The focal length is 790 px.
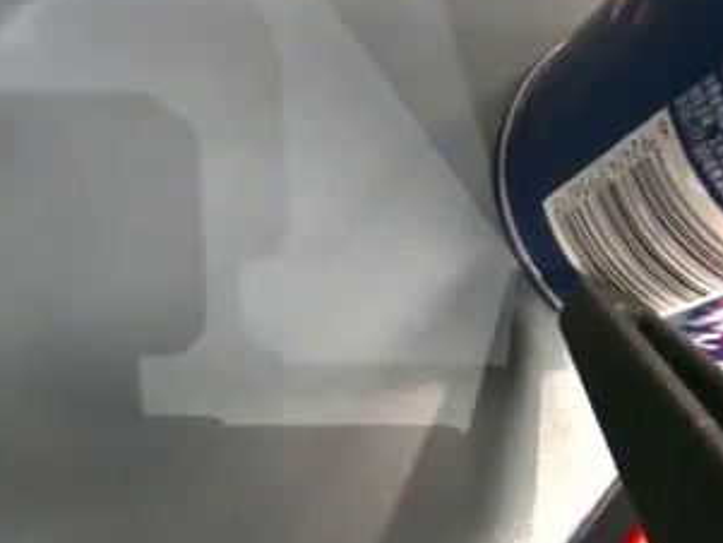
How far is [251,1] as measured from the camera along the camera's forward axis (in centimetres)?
15.5

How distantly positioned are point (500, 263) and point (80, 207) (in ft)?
0.248

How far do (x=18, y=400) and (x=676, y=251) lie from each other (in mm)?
102

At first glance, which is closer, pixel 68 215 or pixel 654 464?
pixel 654 464

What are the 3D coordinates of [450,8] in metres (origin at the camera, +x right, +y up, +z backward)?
(0.016, 0.050, -0.161)

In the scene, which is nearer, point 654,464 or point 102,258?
point 654,464

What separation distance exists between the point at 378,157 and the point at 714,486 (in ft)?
0.257

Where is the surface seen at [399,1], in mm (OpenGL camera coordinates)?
(7, 51, -160)

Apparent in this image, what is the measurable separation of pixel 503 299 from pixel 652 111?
0.046m

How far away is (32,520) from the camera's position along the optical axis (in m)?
0.121

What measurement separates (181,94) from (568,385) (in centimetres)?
8.6

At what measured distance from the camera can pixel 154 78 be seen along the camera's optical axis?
147 millimetres

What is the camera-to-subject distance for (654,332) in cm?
12.2

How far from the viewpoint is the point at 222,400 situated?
0.132 metres

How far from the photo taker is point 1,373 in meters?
0.127

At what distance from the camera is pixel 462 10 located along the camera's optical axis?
16.1 cm

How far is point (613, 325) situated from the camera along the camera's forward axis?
0.123m

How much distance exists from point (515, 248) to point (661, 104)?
0.045 m

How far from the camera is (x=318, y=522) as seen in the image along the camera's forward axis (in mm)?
129

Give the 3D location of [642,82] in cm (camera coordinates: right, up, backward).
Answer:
(3.4, 2.3, -10.9)
